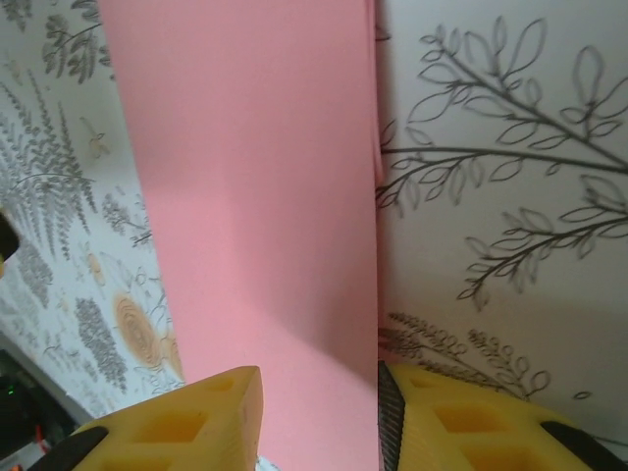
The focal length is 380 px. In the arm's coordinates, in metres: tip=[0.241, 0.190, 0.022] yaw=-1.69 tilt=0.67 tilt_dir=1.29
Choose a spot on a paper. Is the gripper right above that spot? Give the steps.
Paper: pixel (256, 196)
Going straight down, the gripper lands at: (348, 356)
Gap right in the image ≈ -0.031 m
Gap up in the image ≈ 0.040 m
Image right, in the arm's axes = (cos(yaw), sin(yaw)) = (cos(-1.69), sin(-1.69)) = (-0.119, -0.993)
Image up, in the arm's axes = (-sin(yaw), cos(yaw)) = (0.993, -0.119)
Move = gap right × image right + gap up × image up = -0.031 × (-0.119, -0.993) + 0.040 × (0.993, -0.119) = (0.043, 0.026) m
Goal = tip + move = (0.241, 0.190) + (0.043, 0.026) = (0.284, 0.216) m
Length of the move = √(0.043² + 0.026²) = 0.050 m
Lined up (within 0.02 m)? 0.050 ≥ 0.02, so no
